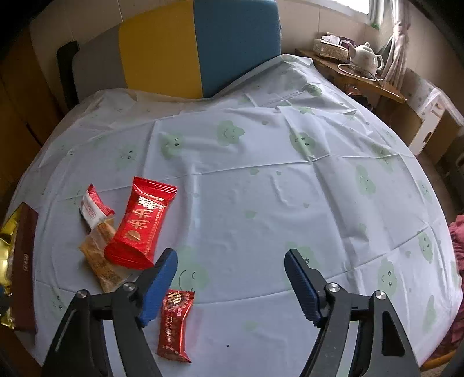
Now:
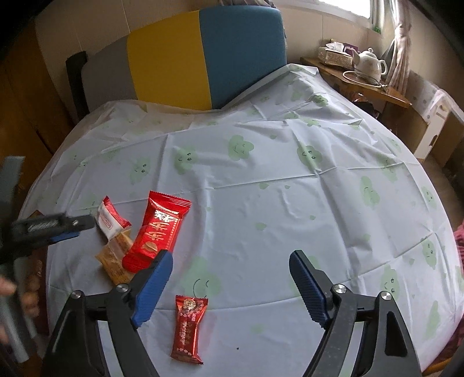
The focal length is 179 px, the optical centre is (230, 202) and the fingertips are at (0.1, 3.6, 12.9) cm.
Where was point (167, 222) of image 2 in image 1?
[151, 209]
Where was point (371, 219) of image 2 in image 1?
[367, 209]
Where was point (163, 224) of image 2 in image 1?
[147, 211]
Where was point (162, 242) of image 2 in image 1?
[146, 230]
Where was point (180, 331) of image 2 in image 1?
[165, 327]
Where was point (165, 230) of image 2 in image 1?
[149, 218]
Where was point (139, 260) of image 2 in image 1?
[121, 250]
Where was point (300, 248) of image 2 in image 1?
[294, 243]
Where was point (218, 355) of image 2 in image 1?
[207, 353]
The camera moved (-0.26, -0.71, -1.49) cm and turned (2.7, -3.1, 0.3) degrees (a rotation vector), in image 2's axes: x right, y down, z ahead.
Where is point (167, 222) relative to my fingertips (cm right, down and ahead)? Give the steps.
Same point in image 1: (151, 209)
Lens distortion: small
Corrected for the turn = (151, 209) rotated by (-2.7, 3.1, -0.3) degrees = (162, 218)
Parallax in x = 162 − 167 = -5 px, too small to triangulate
Depth ≈ 22.0 cm
Right of the camera ≈ -8.2 cm
Down from the camera ≈ 2.6 cm
From the fingertips = (right, down, depth) − fingertips = (-8.2, 2.6, 22.0) − (0.1, 3.6, 12.9) = (-8.3, -1.0, 9.1) cm
Between the fingers? no
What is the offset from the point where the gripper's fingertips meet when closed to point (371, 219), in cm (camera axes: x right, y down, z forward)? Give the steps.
Same point in image 1: (367, 209)
Lens distortion: too large to triangulate
Depth ≈ 20.2 cm
Right of the camera ≈ 20.7 cm
Down from the camera ≈ 2.6 cm
From the fingertips = (right, down, depth) − fingertips = (20.7, 2.6, 20.2) − (0.1, 3.6, 12.9) = (20.6, -1.0, 7.3) cm
Between the fingers? no
